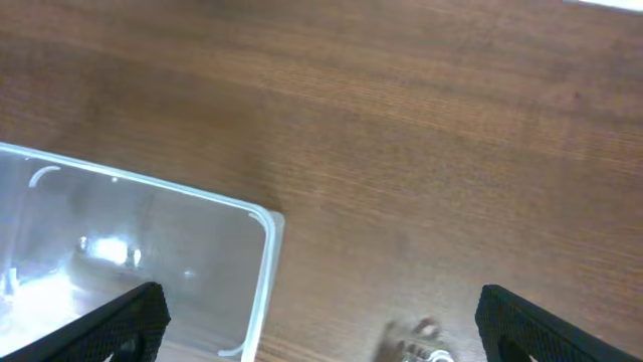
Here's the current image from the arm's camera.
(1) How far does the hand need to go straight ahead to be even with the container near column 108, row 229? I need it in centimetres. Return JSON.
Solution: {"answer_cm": 22}
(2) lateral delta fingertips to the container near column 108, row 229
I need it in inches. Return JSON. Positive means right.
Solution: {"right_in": -9}
